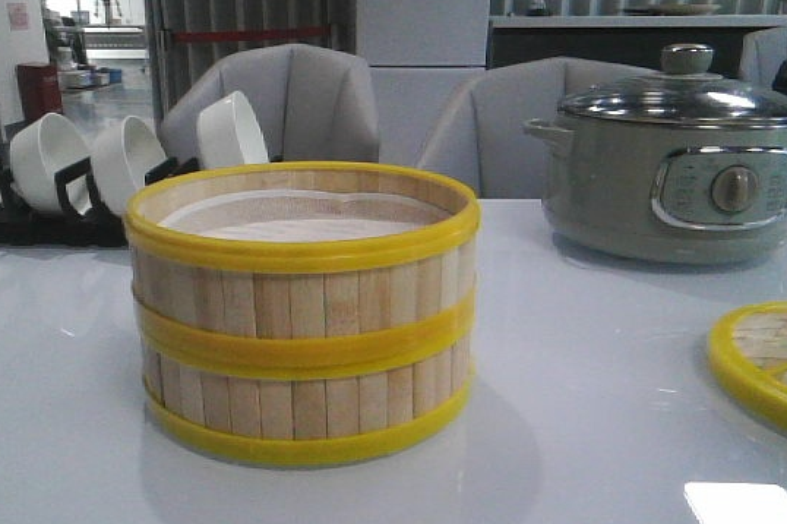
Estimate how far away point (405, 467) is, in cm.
40.7
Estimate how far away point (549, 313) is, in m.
0.606
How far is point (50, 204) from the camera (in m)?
0.767
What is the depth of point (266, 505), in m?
0.377
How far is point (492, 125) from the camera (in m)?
1.087
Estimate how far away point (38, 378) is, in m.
0.509
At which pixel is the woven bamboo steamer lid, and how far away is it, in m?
(767, 359), 0.468 m
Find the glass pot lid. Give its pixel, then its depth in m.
(686, 88), 0.697 m
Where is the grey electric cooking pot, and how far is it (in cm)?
(623, 192), 66.5 cm
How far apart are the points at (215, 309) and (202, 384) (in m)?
0.048
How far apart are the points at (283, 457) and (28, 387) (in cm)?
21.3
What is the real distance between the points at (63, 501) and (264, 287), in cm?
15.7
